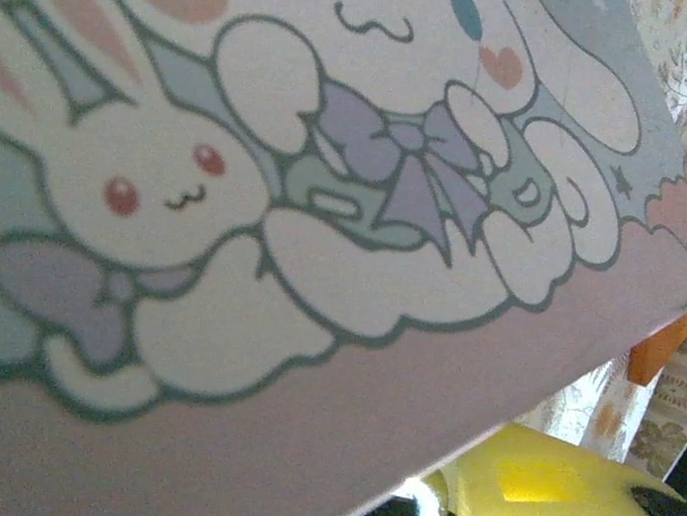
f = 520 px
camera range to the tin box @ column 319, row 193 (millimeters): 54
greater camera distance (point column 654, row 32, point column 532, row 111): point column 654, row 32
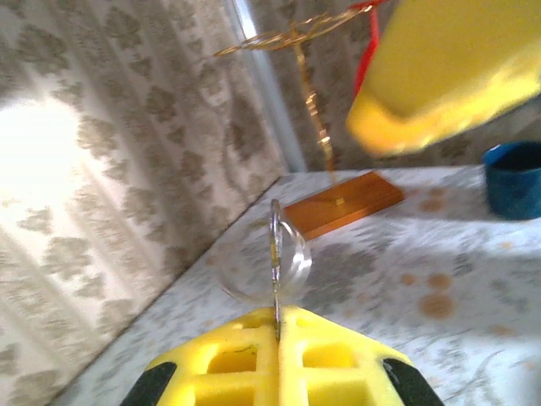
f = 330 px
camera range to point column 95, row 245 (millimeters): 536
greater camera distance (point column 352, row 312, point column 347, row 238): point column 347, row 238
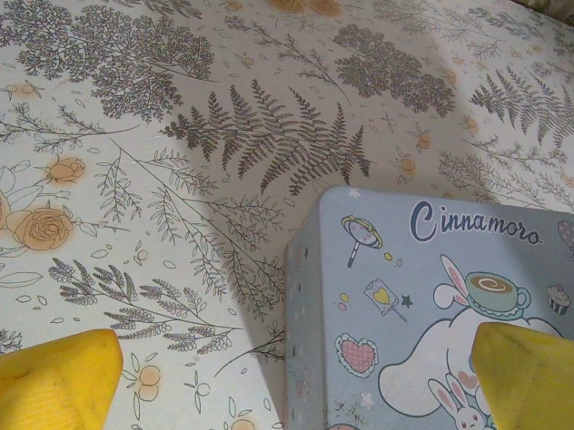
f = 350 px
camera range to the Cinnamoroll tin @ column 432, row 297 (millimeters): 164
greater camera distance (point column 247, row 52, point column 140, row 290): point column 247, row 52
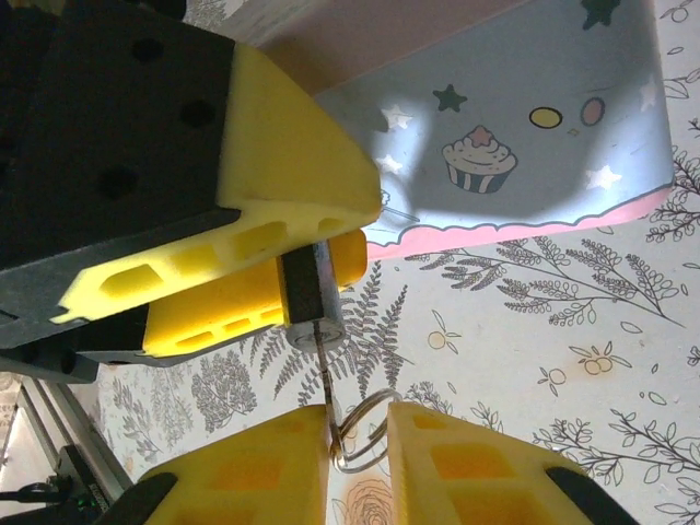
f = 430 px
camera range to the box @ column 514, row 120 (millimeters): 86
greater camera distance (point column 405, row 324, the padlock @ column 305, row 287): point column 405, row 324
